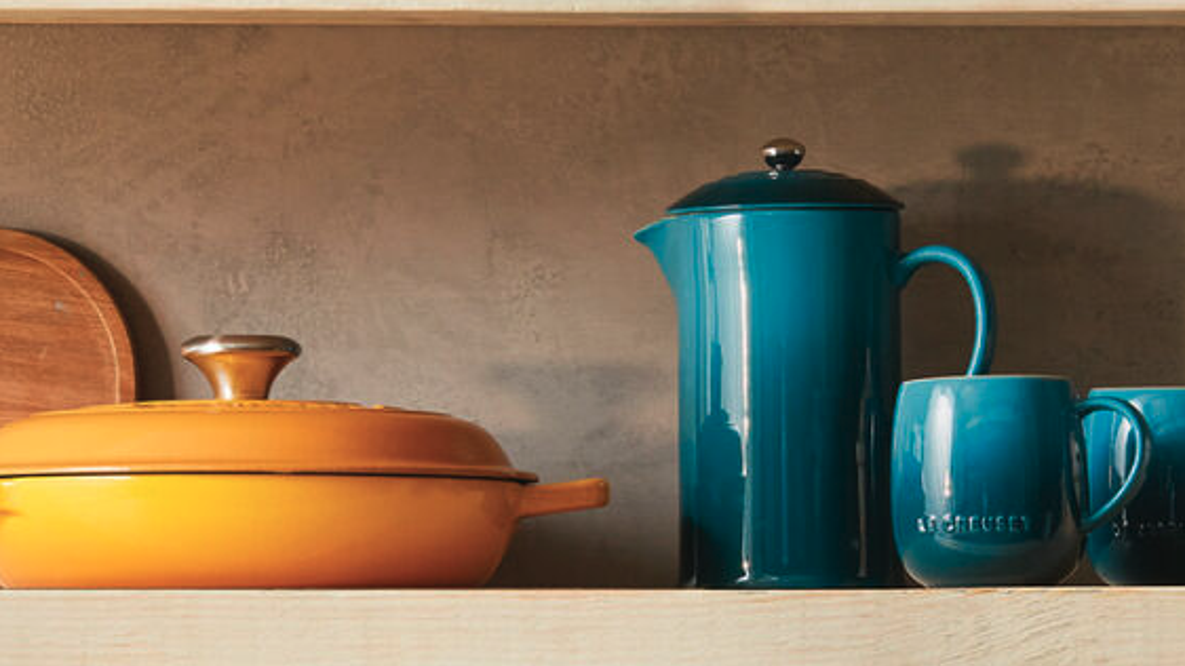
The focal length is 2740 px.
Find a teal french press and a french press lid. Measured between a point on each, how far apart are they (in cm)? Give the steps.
Teal french press: pixel (789, 371), depth ~ 135.1 cm
French press lid: pixel (785, 186), depth ~ 136.7 cm
Offset across the image ~ 9.2 cm
Depth offset = 136.7 - 135.1 = 1.6 cm
Total distance = sqrt(offset across the image**2 + depth offset**2) = sqrt(9.2**2 + 1.6**2) = 9.3 cm
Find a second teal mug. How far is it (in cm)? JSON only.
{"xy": [1000, 479], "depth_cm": 129.5}
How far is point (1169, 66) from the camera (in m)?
1.535
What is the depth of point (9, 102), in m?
1.524
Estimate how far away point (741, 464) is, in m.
1.351
